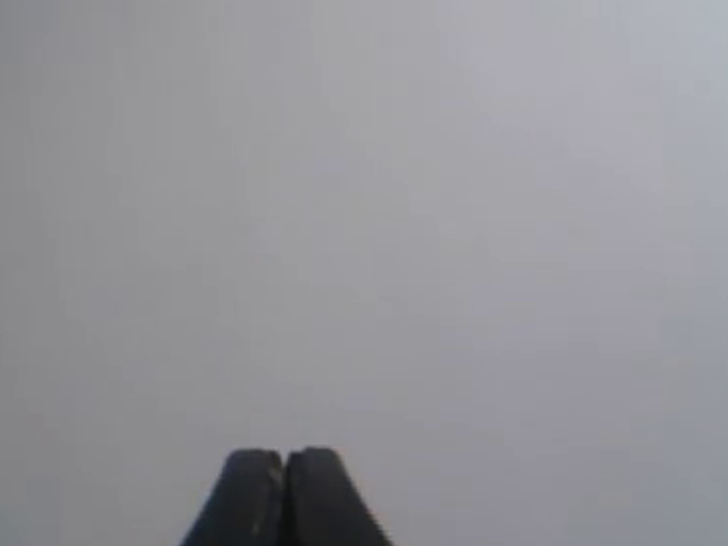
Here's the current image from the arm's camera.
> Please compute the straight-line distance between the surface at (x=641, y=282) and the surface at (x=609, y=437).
Approximately 92 mm
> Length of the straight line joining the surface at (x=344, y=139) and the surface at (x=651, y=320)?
Approximately 208 mm
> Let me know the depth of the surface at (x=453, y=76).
Approximately 587 mm
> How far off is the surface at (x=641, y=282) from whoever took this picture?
Approximately 589 mm
